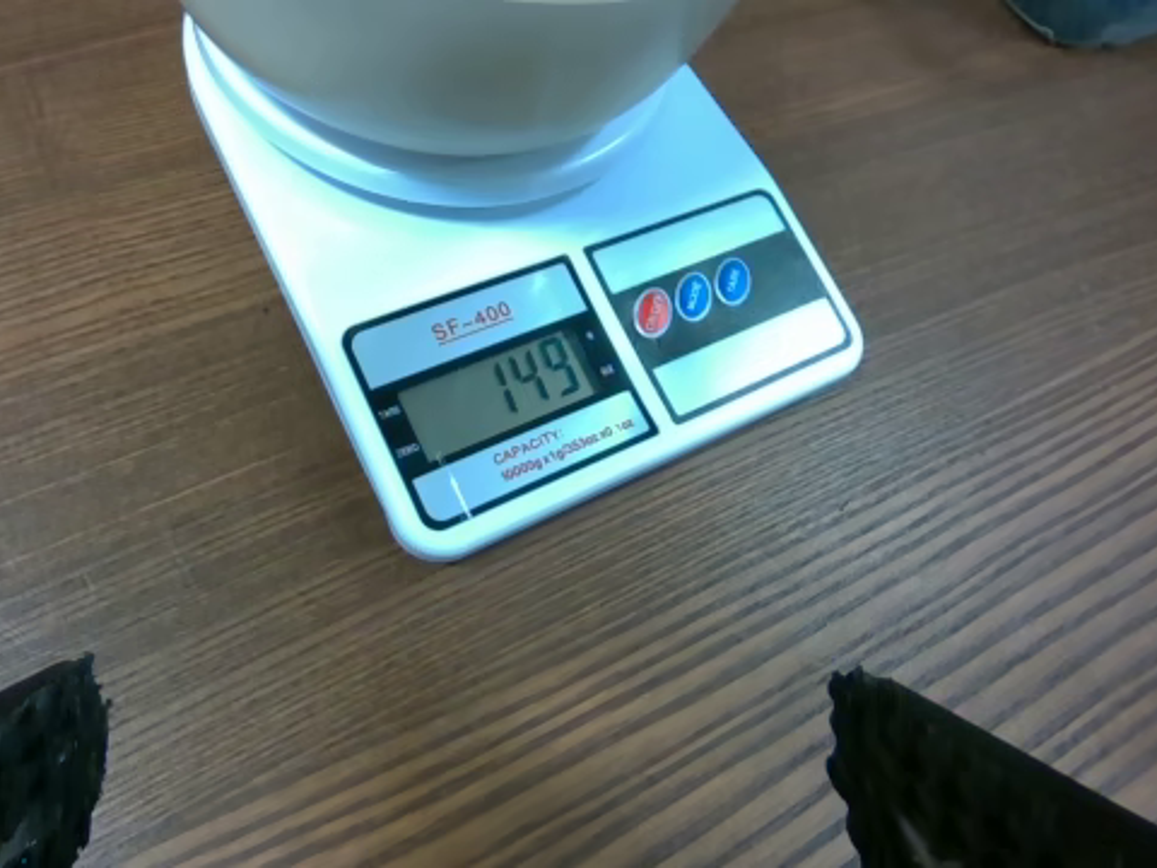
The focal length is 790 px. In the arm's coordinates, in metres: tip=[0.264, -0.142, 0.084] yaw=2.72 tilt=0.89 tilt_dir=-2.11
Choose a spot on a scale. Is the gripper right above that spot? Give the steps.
Scale: pixel (567, 302)
Where the gripper would land: (422, 747)
Error right in the image ≈ 0.033 m
Error up in the image ≈ 0.111 m
Image right, in the arm's axes = (cos(yaw), sin(yaw)) = (cos(2.72), sin(2.72)) = (-0.912, 0.409)
Image up, in the arm's axes = (-sin(yaw), cos(yaw)) = (-0.409, -0.912)
Move = error right × image right + error up × image up = 0.033 × (-0.912, 0.409) + 0.111 × (-0.409, -0.912) = (-0.075, -0.088) m
Goal = tip + move = (0.264, -0.142) + (-0.075, -0.088) = (0.189, -0.230) m
Distance to move = √((-0.075)² + (-0.088)²) = 0.116 m
Lined up (within 0.02 m)? 0.116 ≥ 0.02, so no
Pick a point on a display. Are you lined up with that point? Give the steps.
Display: pixel (514, 386)
Where the gripper would land: (422, 747)
Error right in the image ≈ 0.019 m
Error up in the image ≈ 0.085 m
Image right, in the arm's axes = (cos(yaw), sin(yaw)) = (cos(2.72), sin(2.72)) = (-0.912, 0.409)
Image up, in the arm's axes = (-sin(yaw), cos(yaw)) = (-0.409, -0.912)
Move = error right × image right + error up × image up = 0.019 × (-0.912, 0.409) + 0.085 × (-0.409, -0.912) = (-0.052, -0.070) m
Goal = tip + move = (0.264, -0.142) + (-0.052, -0.070) = (0.212, -0.212) m
Distance to move = √((-0.052)² + (-0.070)²) = 0.087 m
Lined up (within 0.02 m)? 0.087 ≥ 0.02, so no
